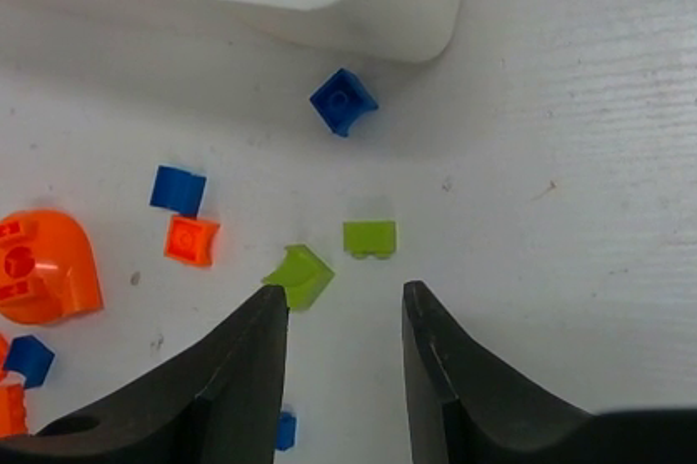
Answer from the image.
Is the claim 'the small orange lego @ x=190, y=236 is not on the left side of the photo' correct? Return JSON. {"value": "no"}
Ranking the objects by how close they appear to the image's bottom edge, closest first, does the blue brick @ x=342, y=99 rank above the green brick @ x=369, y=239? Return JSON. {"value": "no"}
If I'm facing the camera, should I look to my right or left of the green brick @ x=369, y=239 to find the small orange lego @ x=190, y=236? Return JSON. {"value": "right"}
